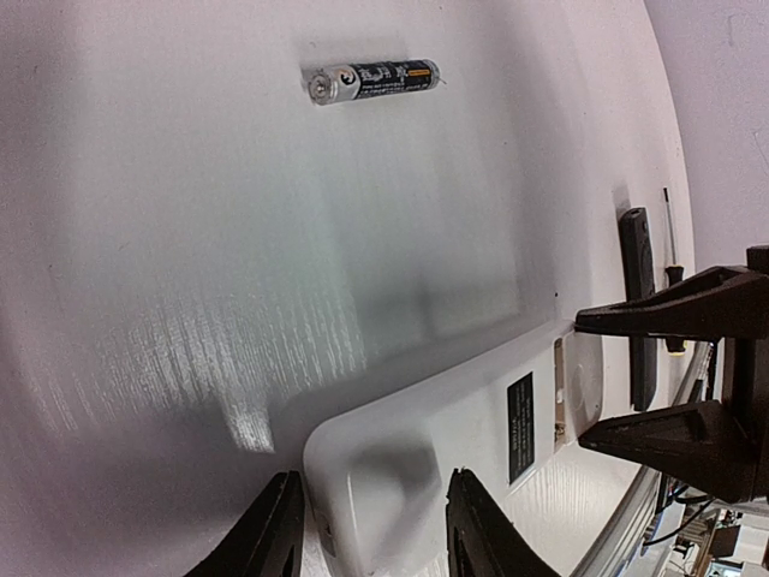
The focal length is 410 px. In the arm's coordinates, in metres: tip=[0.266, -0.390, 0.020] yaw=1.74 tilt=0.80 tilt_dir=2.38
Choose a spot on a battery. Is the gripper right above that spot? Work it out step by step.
Battery: pixel (343, 83)
Going straight down, the gripper lands at: (372, 493)
Error right in the image ≈ -0.006 m
Error up in the image ≈ 0.101 m
Image right, in the arm's axes = (cos(yaw), sin(yaw)) = (cos(1.74), sin(1.74)) = (-0.168, 0.986)
Image up, in the arm's axes = (-sin(yaw), cos(yaw)) = (-0.986, -0.168)
Move = error right × image right + error up × image up = -0.006 × (-0.168, 0.986) + 0.101 × (-0.986, -0.168) = (-0.099, -0.023) m
New position = tip + move = (0.266, -0.390) + (-0.099, -0.023) = (0.167, -0.413) m
Length of the move = √((-0.099)² + (-0.023)²) = 0.102 m
Lined up (within 0.02 m)? 0.102 ≥ 0.02, so no
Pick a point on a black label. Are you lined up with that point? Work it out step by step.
Black label: pixel (519, 391)
Going straight down, the gripper lands at: (372, 493)
Error right in the image ≈ 0.056 m
Error up in the image ≈ 0.018 m
Image right, in the arm's axes = (cos(yaw), sin(yaw)) = (cos(1.74), sin(1.74)) = (-0.168, 0.986)
Image up, in the arm's axes = (-sin(yaw), cos(yaw)) = (-0.986, -0.168)
Move = error right × image right + error up × image up = 0.056 × (-0.168, 0.986) + 0.018 × (-0.986, -0.168) = (-0.027, 0.052) m
New position = tip + move = (0.266, -0.390) + (-0.027, 0.052) = (0.239, -0.338) m
Length of the move = √((-0.027)² + 0.052²) = 0.059 m
Lined up (within 0.02 m)? 0.059 ≥ 0.02, so no
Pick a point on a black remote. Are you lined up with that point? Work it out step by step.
Black remote: pixel (633, 225)
Going straight down, the gripper lands at: (372, 493)
Error right in the image ≈ 0.212 m
Error up in the image ≈ 0.090 m
Image right, in the arm's axes = (cos(yaw), sin(yaw)) = (cos(1.74), sin(1.74)) = (-0.168, 0.986)
Image up, in the arm's axes = (-sin(yaw), cos(yaw)) = (-0.986, -0.168)
Move = error right × image right + error up × image up = 0.212 × (-0.168, 0.986) + 0.090 × (-0.986, -0.168) = (-0.124, 0.194) m
New position = tip + move = (0.266, -0.390) + (-0.124, 0.194) = (0.142, -0.196) m
Length of the move = √((-0.124)² + 0.194²) = 0.230 m
Lined up (within 0.02 m)? 0.230 ≥ 0.02, so no
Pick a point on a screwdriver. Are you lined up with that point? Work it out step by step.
Screwdriver: pixel (674, 271)
Going straight down, the gripper lands at: (372, 493)
Error right in the image ≈ 0.356 m
Error up in the image ≈ 0.064 m
Image right, in the arm's axes = (cos(yaw), sin(yaw)) = (cos(1.74), sin(1.74)) = (-0.168, 0.986)
Image up, in the arm's axes = (-sin(yaw), cos(yaw)) = (-0.986, -0.168)
Move = error right × image right + error up × image up = 0.356 × (-0.168, 0.986) + 0.064 × (-0.986, -0.168) = (-0.123, 0.340) m
New position = tip + move = (0.266, -0.390) + (-0.123, 0.340) = (0.143, -0.050) m
Length of the move = √((-0.123)² + 0.340²) = 0.362 m
Lined up (within 0.02 m)? 0.362 ≥ 0.02, so no
